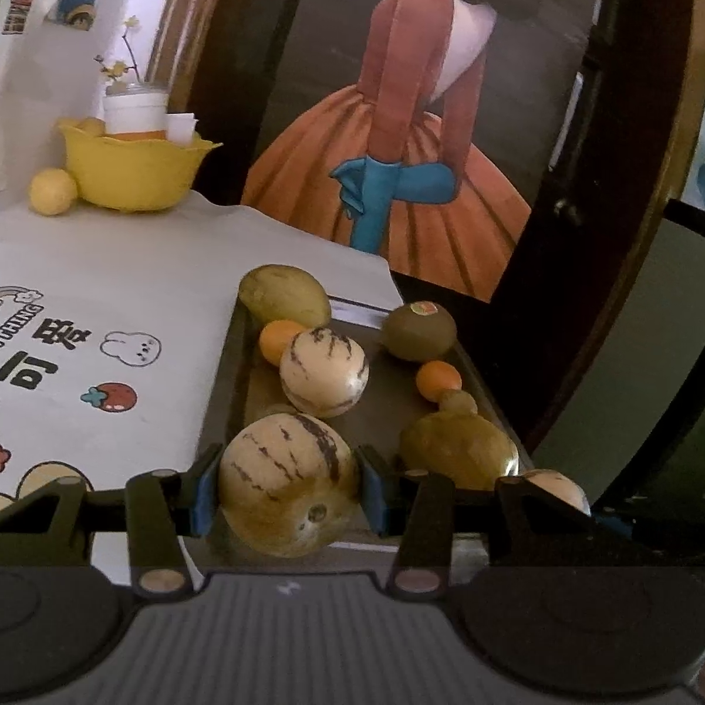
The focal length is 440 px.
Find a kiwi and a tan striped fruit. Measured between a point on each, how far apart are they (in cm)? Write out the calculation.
Kiwi: pixel (418, 332), depth ≈ 33.1 cm
Tan striped fruit: pixel (287, 475), depth ≈ 12.2 cm
Difference in the image plane ≈ 11.3 cm
Depth difference = 33.1 - 12.2 = 20.9 cm
Straight-line distance = √(difference in the image plane² + depth difference²) = √(11.3² + 20.9²) = 23.8 cm
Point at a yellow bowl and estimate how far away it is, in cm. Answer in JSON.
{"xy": [131, 176], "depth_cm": 44.8}
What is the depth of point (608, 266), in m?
0.686
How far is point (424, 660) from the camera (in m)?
0.040
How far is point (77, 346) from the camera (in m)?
0.255
